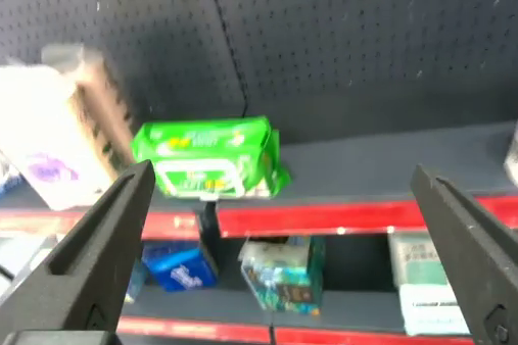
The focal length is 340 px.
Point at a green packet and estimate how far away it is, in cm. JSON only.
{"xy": [214, 156], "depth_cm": 42.5}
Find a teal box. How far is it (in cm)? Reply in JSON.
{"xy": [282, 265], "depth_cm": 63.6}
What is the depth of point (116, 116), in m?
0.572
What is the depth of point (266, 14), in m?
0.591
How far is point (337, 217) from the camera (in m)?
0.445
